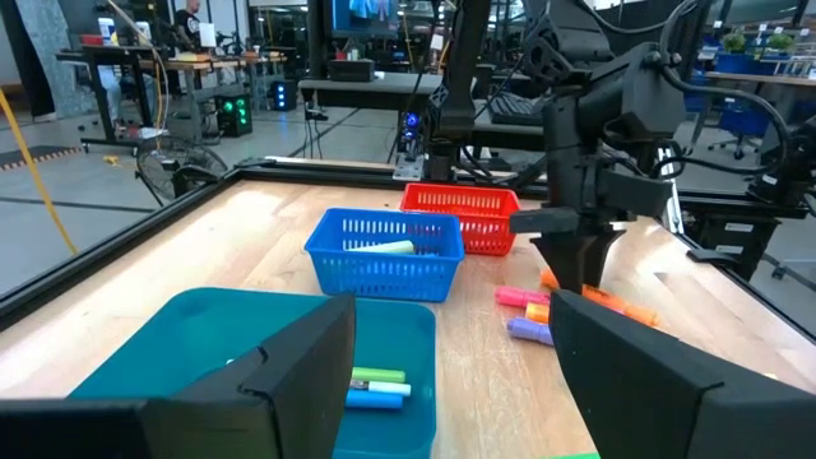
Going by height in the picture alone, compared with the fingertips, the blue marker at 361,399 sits lower.
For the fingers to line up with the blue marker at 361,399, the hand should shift 46 mm to the left.
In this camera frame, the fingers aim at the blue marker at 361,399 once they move down.
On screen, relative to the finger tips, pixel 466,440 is lower.
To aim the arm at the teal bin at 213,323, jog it 162 mm to the left and 116 mm down.
